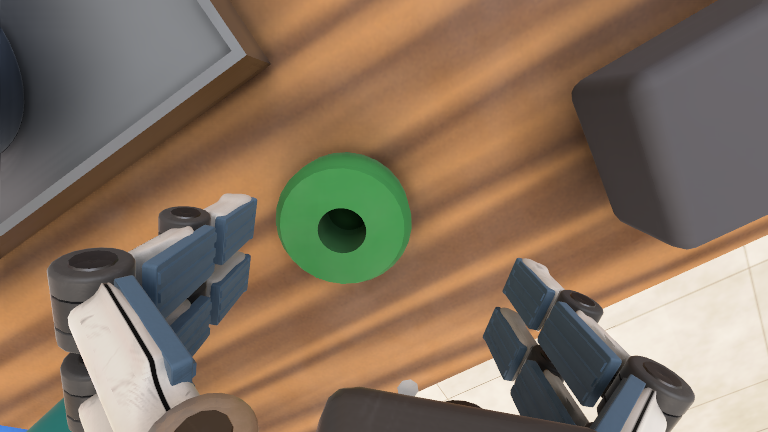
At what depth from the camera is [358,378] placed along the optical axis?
0.865 ft

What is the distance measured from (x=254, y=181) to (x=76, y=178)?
3.53 inches

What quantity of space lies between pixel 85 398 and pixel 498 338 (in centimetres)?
14.4

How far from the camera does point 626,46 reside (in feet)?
0.59

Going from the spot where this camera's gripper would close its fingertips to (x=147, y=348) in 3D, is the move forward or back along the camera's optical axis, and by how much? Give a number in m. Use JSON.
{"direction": "back", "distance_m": 0.092}

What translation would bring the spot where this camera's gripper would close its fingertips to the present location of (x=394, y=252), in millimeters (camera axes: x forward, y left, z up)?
(36, -8, 5)

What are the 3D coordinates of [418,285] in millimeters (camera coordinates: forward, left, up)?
(233, -26, -53)

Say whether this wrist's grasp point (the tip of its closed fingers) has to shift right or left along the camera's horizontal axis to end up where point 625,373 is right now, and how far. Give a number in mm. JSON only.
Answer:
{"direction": "right", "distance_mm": 70}

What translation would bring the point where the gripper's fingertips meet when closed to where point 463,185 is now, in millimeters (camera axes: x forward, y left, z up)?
(60, -55, 48)

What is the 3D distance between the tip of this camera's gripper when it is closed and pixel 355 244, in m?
0.04

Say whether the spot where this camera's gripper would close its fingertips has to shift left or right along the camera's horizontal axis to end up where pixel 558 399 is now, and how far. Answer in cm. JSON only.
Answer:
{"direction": "right", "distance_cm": 6.2}

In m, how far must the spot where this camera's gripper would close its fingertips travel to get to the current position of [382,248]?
0.04

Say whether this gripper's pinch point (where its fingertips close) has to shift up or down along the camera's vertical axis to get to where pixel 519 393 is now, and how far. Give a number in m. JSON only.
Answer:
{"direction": "down", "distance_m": 0.043}

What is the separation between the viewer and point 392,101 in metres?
0.19

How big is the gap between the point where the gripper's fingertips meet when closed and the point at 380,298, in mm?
97

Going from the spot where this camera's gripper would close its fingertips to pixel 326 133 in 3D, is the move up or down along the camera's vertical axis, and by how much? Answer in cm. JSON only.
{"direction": "up", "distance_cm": 7.9}

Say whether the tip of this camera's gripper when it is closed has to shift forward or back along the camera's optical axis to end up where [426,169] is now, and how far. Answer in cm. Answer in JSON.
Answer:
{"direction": "forward", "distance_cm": 5.6}

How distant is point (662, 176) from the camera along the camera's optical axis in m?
0.13

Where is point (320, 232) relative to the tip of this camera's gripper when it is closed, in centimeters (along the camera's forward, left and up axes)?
(3.6, 3.6, 1.7)

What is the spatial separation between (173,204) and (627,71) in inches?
10.38
